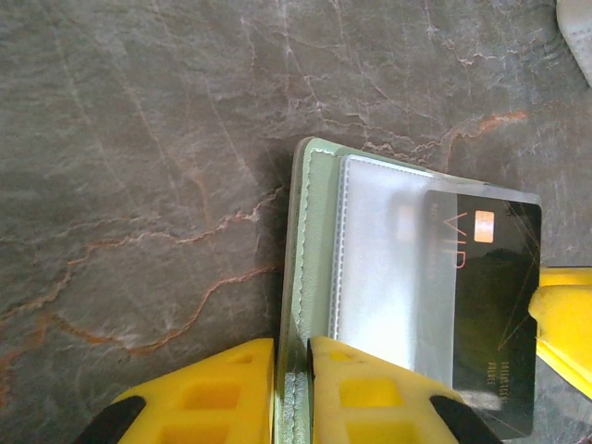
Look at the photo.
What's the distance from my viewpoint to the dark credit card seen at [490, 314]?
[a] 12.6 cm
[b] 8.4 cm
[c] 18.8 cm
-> [a]
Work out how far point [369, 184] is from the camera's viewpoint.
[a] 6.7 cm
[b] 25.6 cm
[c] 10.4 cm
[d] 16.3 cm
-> [c]
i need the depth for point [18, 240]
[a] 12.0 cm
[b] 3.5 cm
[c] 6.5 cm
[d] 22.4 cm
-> [c]
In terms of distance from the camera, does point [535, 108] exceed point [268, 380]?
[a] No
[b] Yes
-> [b]
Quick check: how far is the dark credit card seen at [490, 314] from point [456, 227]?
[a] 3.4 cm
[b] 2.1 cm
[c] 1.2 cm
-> [a]
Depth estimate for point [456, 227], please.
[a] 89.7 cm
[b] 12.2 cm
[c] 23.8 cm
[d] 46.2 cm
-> [b]
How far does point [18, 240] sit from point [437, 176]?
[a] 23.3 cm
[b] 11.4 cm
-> [b]
